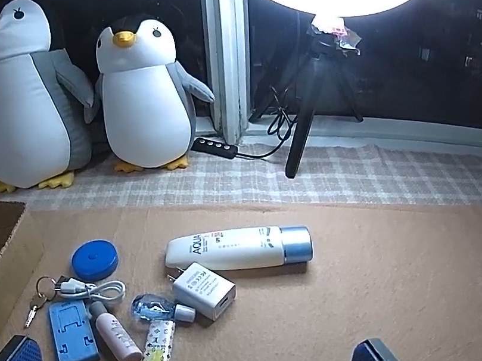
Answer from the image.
> Would the pink bottle seen at column 108, row 326 appear on the left or right if this photo were shown unmirrored?
left
> Suppose someone exchanges the positions of the white charger plug and the pink bottle seen at column 108, row 326; where would the white charger plug sit relative to the pink bottle seen at column 108, row 326 in the photo, left or right?
left
> If pixel rows were numbered from the bottom of the photo upward, which of the pink bottle seen at column 108, row 326 or the white tube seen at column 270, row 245 would sit on a lower-numbered row?
the pink bottle
> Turn the image a quarter turn anticlockwise: which of the white tube or the pink bottle seen at column 108, row 326 is then nearer the left-hand edge?
the white tube
